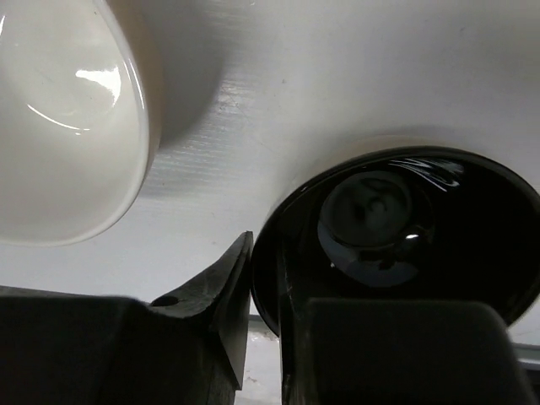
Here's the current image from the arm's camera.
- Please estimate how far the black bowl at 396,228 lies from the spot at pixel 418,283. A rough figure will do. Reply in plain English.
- About 3 centimeters.
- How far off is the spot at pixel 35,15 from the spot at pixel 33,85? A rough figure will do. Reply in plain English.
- Around 3 centimeters, point to point.
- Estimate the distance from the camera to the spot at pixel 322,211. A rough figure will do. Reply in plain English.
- Approximately 17 centimeters.
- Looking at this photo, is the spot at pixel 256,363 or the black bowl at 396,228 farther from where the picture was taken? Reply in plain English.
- The spot at pixel 256,363 lies farther out.
